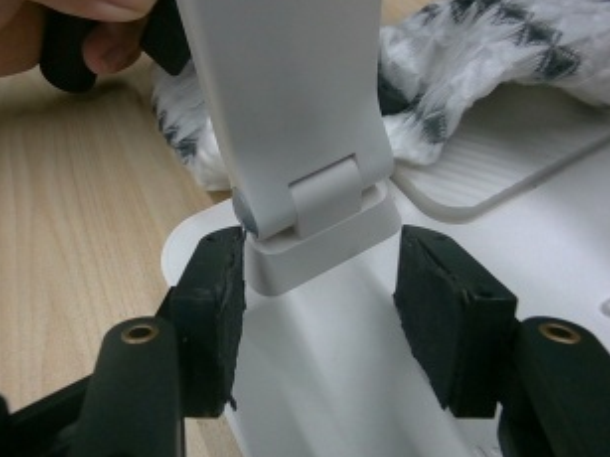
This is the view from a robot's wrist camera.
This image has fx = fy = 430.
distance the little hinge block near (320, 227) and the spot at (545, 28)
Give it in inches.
My estimate is 3.1 in.
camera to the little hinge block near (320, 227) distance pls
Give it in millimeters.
Roughly 109 mm from the viewpoint.
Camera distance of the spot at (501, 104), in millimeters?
It's roughly 148 mm from the lens.
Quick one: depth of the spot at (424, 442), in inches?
The camera is 3.7 in from the spot at (424, 442).
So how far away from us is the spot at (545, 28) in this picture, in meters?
Around 0.117 m.
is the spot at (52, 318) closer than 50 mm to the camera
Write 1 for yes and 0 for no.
0
